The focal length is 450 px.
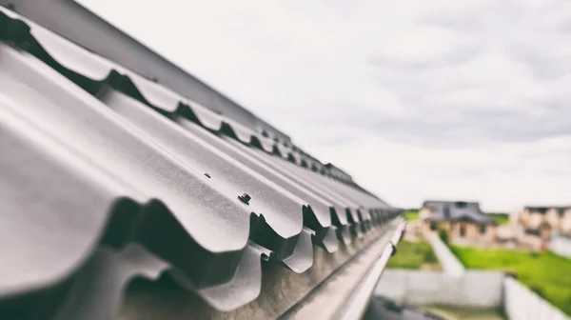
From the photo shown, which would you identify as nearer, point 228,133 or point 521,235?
point 228,133

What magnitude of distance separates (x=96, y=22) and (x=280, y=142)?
3.28 m

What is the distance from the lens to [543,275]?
24.1m

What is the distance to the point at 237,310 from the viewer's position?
1141 mm

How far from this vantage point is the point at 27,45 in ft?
5.78

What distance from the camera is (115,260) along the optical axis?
0.68 m

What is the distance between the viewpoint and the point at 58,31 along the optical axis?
2.69 m

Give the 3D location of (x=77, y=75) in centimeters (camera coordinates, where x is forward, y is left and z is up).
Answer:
(184, 85, 35)

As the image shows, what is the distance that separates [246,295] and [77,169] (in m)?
0.45

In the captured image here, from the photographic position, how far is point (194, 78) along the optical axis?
4.36m

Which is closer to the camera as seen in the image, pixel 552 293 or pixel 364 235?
pixel 364 235

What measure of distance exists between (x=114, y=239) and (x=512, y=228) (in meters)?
60.8

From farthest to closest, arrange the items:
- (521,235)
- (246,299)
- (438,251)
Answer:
(521,235), (438,251), (246,299)

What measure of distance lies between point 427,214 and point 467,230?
500 cm

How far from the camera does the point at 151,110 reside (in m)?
2.07

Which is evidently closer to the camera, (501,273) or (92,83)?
(92,83)

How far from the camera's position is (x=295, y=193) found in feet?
7.11

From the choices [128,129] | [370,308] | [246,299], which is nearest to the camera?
[246,299]

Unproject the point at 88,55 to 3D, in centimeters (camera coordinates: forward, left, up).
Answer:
(224, 98, 52)

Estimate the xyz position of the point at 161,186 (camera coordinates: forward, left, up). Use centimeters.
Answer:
(108, 30, -6)

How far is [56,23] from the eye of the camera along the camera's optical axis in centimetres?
269

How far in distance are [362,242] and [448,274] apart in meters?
20.0

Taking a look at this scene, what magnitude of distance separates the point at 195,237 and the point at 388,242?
3766 mm
